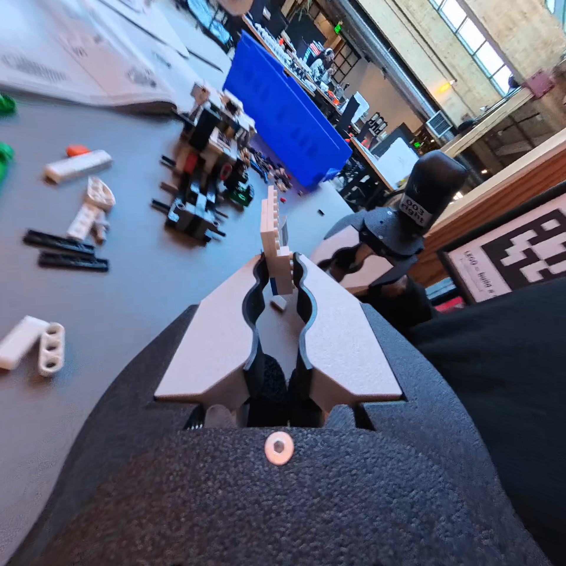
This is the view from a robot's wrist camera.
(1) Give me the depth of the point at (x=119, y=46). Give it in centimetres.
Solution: 27.5 cm
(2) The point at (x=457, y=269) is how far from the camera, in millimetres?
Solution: 639 mm
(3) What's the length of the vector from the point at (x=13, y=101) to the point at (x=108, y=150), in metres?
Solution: 0.056 m
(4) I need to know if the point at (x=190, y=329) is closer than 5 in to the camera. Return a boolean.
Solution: True
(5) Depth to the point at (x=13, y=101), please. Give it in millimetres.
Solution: 164 mm
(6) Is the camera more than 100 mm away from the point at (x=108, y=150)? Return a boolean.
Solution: True
